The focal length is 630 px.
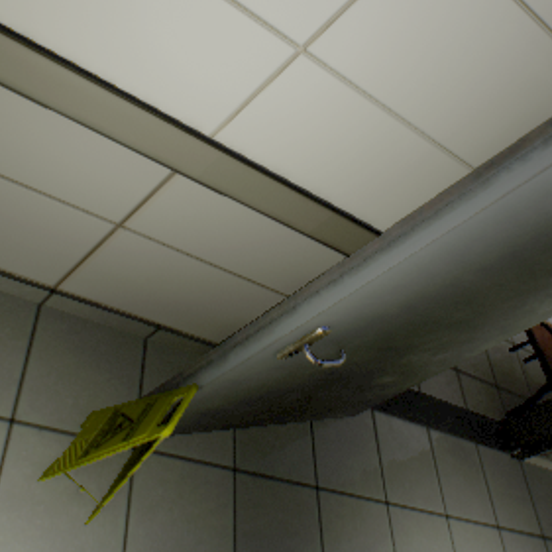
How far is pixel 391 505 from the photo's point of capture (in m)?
3.56

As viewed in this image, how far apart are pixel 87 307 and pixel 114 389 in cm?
36

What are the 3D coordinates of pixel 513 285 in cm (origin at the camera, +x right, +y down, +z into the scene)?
(84, 2, 224)

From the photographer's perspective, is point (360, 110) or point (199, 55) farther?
point (360, 110)

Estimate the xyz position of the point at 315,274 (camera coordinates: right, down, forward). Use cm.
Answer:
(17, -3, 266)

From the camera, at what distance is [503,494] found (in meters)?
4.31

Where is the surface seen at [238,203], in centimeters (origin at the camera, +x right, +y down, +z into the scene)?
(-13, -28, 226)

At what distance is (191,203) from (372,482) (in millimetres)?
2013

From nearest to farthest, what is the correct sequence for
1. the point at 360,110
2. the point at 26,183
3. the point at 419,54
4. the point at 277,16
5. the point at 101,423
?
the point at 277,16 < the point at 419,54 < the point at 360,110 < the point at 26,183 < the point at 101,423

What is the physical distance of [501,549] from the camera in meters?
4.03

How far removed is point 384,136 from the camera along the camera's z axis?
201 cm

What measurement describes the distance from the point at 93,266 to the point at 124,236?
9.2 inches

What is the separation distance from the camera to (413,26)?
1.66 meters

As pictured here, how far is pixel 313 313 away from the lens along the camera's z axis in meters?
1.95

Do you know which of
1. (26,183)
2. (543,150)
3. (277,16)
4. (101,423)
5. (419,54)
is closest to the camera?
(543,150)

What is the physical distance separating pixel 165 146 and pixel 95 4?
498 mm

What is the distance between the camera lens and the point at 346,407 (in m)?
3.35

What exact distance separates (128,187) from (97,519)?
121cm

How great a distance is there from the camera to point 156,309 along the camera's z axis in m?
2.81

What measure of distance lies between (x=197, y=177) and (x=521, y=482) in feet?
11.6

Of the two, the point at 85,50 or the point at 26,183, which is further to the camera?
the point at 26,183

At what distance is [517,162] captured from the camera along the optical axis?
150 cm

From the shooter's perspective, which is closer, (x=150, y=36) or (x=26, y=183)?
(x=150, y=36)
